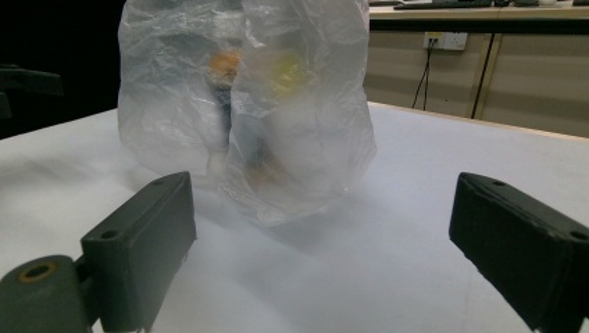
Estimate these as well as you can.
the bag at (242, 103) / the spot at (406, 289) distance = 0.160 meters
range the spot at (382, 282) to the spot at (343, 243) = 0.044 meters
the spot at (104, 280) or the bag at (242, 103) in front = The spot at (104, 280)
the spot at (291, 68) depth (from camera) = 0.164 meters
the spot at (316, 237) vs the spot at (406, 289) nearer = The spot at (406, 289)
